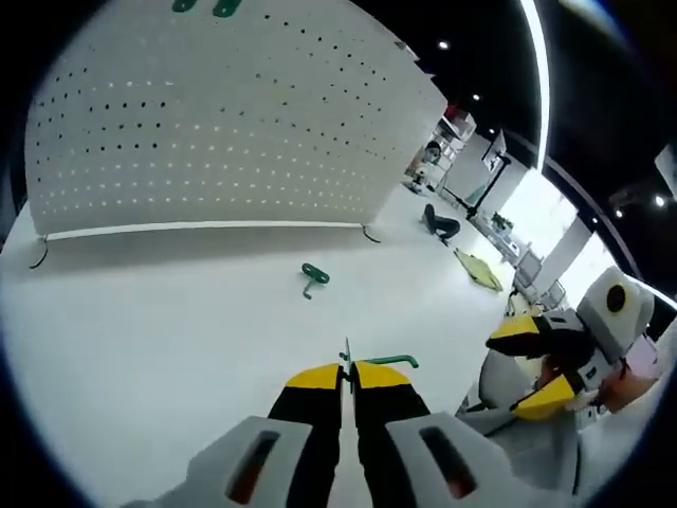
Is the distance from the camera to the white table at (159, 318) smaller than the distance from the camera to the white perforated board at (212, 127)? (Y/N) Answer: Y
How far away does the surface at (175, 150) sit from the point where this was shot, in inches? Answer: roughly 7.4 inches
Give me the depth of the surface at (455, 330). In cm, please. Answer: roughly 40.0 centimetres
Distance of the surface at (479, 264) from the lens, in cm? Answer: roughly 81.4 centimetres
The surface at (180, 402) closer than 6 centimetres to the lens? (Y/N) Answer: N
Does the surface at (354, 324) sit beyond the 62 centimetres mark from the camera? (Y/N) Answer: N
